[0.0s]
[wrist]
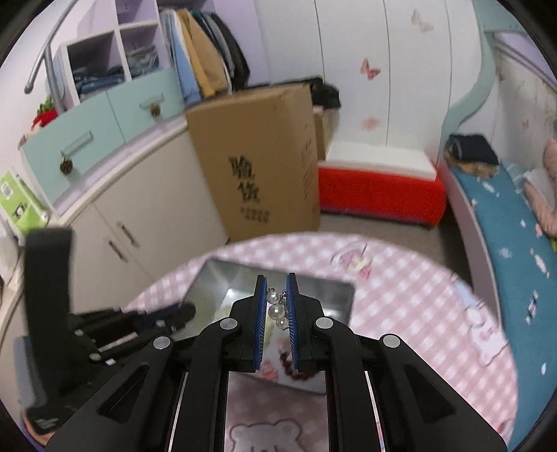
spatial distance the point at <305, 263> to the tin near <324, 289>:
8.2 centimetres.
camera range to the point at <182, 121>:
88.1 centimetres.
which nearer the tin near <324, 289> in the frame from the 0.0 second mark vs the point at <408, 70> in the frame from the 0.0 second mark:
The tin near <324, 289> in the frame from the 0.0 second mark.
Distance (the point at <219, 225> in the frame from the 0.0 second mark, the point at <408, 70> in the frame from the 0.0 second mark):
145.2 centimetres.
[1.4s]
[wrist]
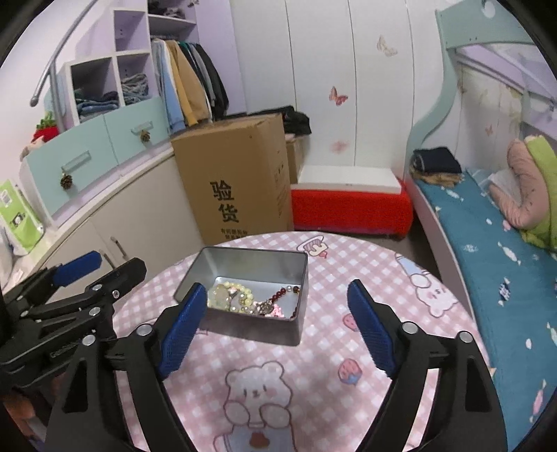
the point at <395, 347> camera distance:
6.3 centimetres.
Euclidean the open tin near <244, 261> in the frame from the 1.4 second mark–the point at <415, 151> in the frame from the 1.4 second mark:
136.8 centimetres.
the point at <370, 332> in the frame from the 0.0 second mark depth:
19.1 centimetres.
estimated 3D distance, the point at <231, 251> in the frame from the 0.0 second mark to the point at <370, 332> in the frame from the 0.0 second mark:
21.6 centimetres.
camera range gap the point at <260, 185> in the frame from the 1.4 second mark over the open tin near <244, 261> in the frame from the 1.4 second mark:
58.6 centimetres.
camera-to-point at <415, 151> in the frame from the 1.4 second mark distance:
110.3 centimetres.
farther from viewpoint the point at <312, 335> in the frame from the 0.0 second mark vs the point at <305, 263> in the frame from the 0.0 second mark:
The point at <305, 263> in the frame from the 0.0 second mark.
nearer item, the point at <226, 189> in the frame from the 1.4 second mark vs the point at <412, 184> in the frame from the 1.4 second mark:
The point at <226, 189> in the frame from the 1.4 second mark.
